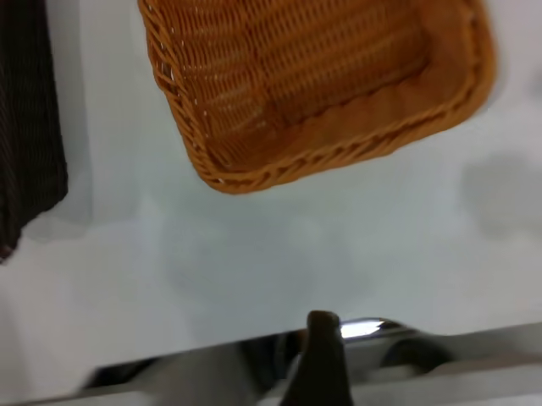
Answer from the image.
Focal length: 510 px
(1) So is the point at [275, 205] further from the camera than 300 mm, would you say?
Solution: Yep.
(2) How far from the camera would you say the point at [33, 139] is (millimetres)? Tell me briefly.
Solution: 467 mm or so.
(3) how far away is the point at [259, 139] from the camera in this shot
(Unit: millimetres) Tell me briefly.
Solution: The point at [259, 139] sits about 403 mm away.
